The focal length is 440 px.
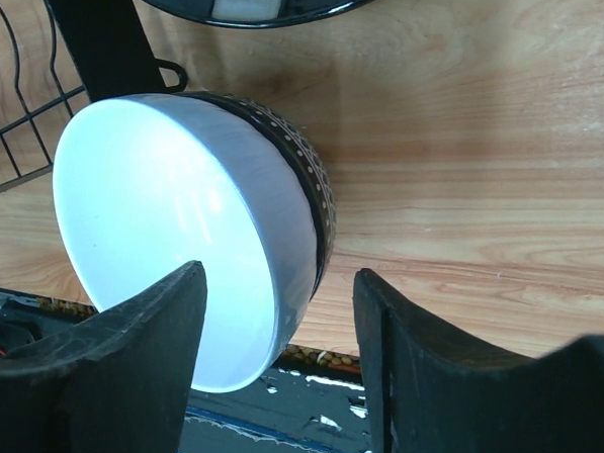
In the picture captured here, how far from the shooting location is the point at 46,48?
265mm

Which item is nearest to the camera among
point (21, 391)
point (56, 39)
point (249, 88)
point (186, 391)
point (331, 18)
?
point (21, 391)

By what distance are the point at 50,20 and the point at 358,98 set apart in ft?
0.634

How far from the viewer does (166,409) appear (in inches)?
3.94

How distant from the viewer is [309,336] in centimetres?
27.1

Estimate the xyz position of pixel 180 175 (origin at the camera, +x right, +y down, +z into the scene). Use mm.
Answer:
(-48, -20, 172)

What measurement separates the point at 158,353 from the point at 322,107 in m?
0.150

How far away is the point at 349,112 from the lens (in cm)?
20.6

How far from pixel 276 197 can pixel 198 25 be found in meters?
0.130

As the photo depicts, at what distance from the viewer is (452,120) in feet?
0.622

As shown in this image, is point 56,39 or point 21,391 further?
point 56,39

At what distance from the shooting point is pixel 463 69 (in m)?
0.180

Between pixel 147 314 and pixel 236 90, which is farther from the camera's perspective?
pixel 236 90

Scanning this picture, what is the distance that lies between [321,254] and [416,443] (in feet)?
0.352

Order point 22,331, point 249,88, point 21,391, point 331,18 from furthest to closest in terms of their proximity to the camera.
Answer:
point 22,331 → point 249,88 → point 331,18 → point 21,391

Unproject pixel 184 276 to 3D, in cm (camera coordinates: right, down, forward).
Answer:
(-3.4, 1.4, 12.5)

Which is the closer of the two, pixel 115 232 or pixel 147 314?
pixel 147 314

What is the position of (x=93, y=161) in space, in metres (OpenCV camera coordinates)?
(-0.080, -0.025, 0.165)

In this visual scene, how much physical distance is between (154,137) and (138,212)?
4.0 centimetres

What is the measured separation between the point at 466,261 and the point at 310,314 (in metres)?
0.098

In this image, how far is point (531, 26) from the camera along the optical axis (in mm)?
165

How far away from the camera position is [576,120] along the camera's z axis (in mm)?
172

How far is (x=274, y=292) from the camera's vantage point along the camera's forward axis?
135 millimetres
